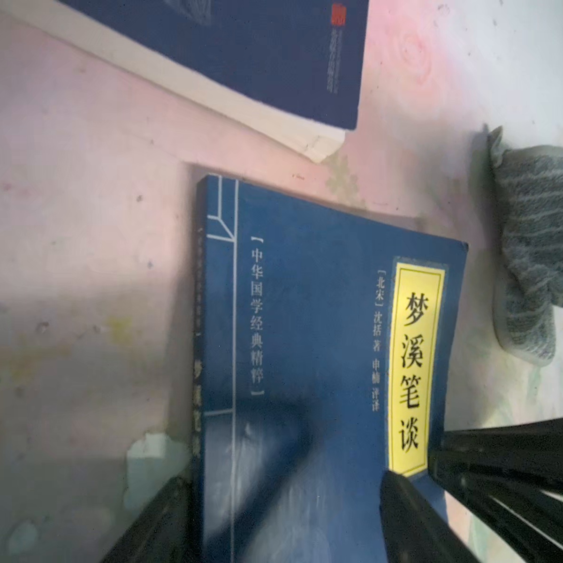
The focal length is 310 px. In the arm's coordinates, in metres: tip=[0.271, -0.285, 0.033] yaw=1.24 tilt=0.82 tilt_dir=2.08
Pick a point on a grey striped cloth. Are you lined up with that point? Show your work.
Grey striped cloth: at (549, 245)
Spot straight below the gripper: (277, 473)
Gap right in the image ≈ 0.198 m
Gap up in the image ≈ 0.095 m
Image right, in the arm's axes = (cos(yaw), sin(yaw)) = (cos(1.24), sin(1.24)) = (0.325, 0.946)
Image up, in the arm's axes = (-sin(yaw), cos(yaw)) = (-0.946, 0.325)
Move = gap right * image right + gap up * image up = 0.198 * (0.325, 0.946) + 0.095 * (-0.946, 0.325) = (-0.026, 0.218) m
New position = tip + move = (0.271, -0.285) + (-0.026, 0.218) = (0.245, -0.067) m
Distance to move = sqrt((-0.026)^2 + 0.218^2) = 0.220 m
Lined up (within 0.02 m)? 0.220 >= 0.02, so no
